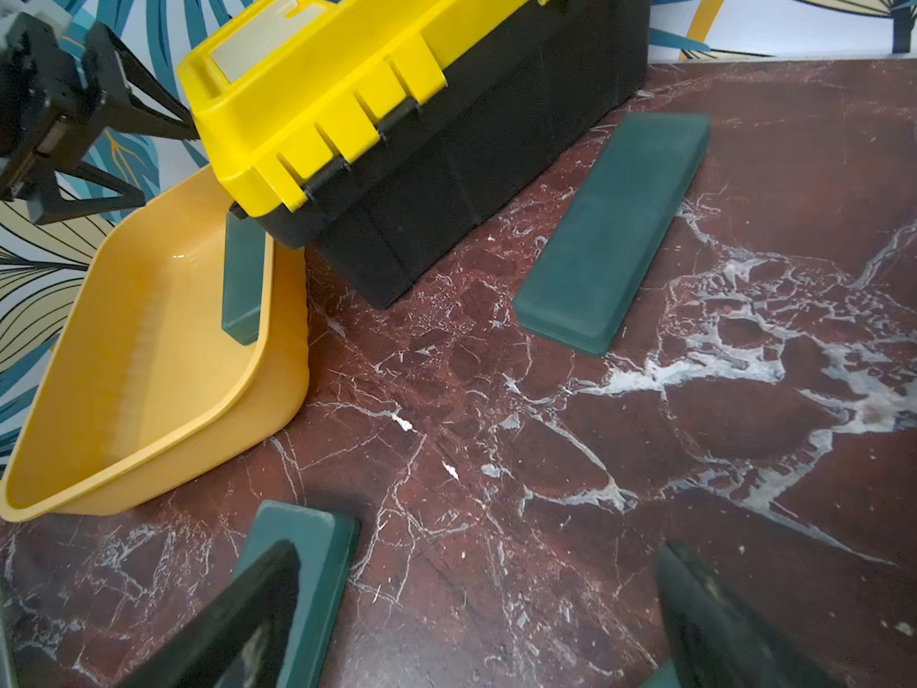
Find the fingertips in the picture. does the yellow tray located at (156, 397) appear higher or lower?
higher

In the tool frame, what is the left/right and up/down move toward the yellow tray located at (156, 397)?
left 326mm, down 138mm

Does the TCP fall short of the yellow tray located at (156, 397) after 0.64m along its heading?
nope

